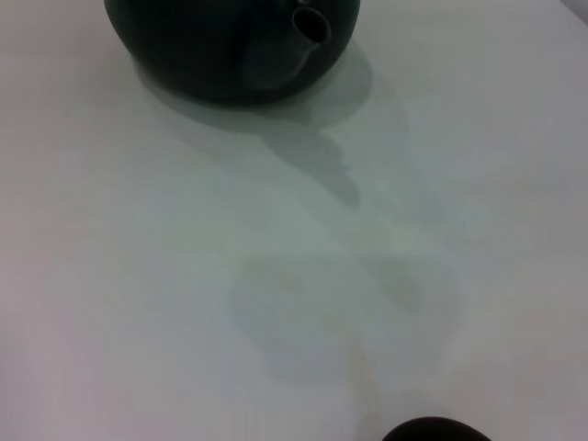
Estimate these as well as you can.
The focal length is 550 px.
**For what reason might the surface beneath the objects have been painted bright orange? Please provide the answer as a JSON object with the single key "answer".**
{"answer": "The surface is not bright orange; it is a pale, greyish white."}

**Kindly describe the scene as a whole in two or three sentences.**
A pale, mostly empty surface fills the view, with a dark, spouted vessel resting on it and cut off by the top edge. Soft shadows fall across the surface, and the rounded top of another dark object appears at the bottom edge.

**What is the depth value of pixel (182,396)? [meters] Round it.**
0.20 m

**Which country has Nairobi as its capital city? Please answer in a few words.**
Kenya.

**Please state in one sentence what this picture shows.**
The picture shows part of a dark, rounded teapot with a spout on a pale surface, with another dark, curved object partly visible at the bottom edge.

